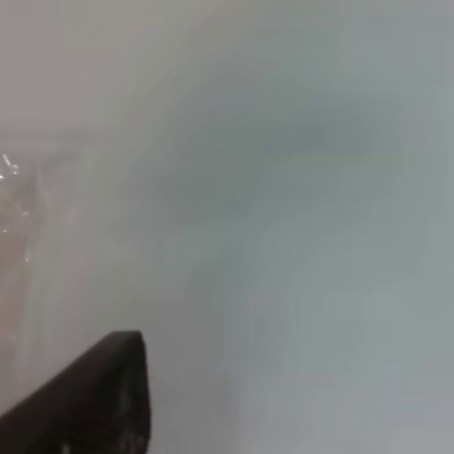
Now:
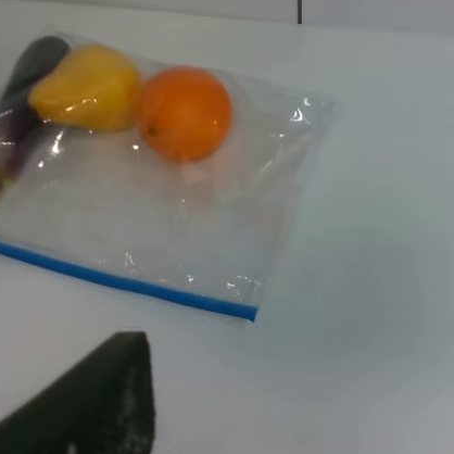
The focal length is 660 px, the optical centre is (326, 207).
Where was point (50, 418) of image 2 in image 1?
on the gripper
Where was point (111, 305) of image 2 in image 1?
out of view
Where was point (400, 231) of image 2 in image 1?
[200, 352]
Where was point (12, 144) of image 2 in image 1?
out of view
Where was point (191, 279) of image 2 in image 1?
out of view
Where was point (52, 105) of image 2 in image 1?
out of view
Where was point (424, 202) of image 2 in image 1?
[230, 289]
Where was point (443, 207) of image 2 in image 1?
[259, 292]
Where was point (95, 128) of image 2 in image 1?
out of view
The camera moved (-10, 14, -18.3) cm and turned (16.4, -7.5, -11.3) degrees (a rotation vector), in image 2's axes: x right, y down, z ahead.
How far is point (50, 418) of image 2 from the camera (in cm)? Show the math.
Same point in image 1: it moves with the camera, so can't triangulate
Depth by eye ~ 8.8 cm
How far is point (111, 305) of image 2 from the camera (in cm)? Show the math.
Same point in image 1: out of view, so can't triangulate
Depth by eye ~ 45.0 cm
